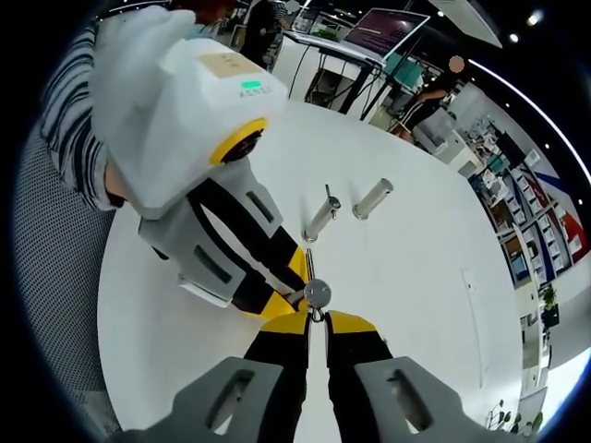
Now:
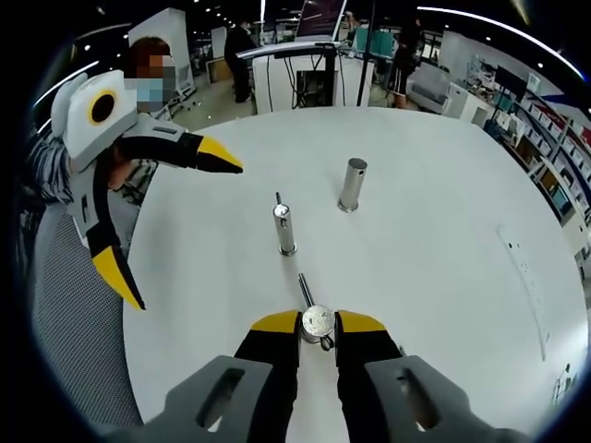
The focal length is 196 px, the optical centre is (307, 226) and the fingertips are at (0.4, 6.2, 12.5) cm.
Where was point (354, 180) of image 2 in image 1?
[379, 196]
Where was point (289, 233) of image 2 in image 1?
[326, 223]
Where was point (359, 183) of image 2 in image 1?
[380, 200]
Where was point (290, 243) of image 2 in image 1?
[319, 231]
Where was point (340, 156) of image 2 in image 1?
[359, 168]
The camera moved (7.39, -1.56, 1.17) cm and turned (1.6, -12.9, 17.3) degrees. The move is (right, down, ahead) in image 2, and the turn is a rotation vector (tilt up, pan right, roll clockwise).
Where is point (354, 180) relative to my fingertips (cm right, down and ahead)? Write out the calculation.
In image 1: (379, 196)
Lens distortion: small
With the camera's turn undone = (379, 196) rotated by (-1.6, 12.9, -17.3) degrees = (420, 169)
Disparity in x = 420 - 354 = 66 px
Pixels from centre = 420 - 307 = 113 px
Depth = (focal length × move right - pixels from centre × move ahead) / disparity = (196 × 7.39 - 113 × 1.17) / 66 = (1448.44 - 132.21) / 66 = 1316.23 / 66 = 19.9 cm
Right of the camera ≈ 5.0 cm
Down from the camera ≈ -4.9 cm
From the fingertips = (right, down, depth) - fingertips = (5.0, -4.9, 19.9) - (0.4, 6.2, 12.5) = (4.6, -11.1, 7.4) cm
If I closed now, would that point be between the fingertips? no
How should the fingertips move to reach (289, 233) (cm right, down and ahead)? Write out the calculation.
In image 1: (326, 223)
Lens distortion: small
With the camera's turn undone = (326, 223) rotated by (-1.6, 12.9, -17.3) degrees = (371, 216)
Disparity in x = 371 - 289 = 82 px
Pixels from centre = 371 - 307 = 64 px
Depth = (focal length × move right - pixels from centre × move ahead) / disparity = (196 × 7.39 - 64 × 1.17) / 82 = (1448.44 - 74.88) / 82 = 1373.56 / 82 = 16.8 cm
Right of the camera = (x - centre x) × depth / focal length = (289 - 307) × 16.8 / 196 = -1.5 cm
Down from the camera = (y - centre y) × depth / focal length = (233 - 226) × 16.8 / 196 = 0.6 cm
From the fingertips = (right, down, depth) - fingertips = (-1.5, 0.6, 16.8) - (0.4, 6.2, 12.5) = (-1.9, -5.6, 4.3) cm
If I closed now, would that point be between the fingertips? no
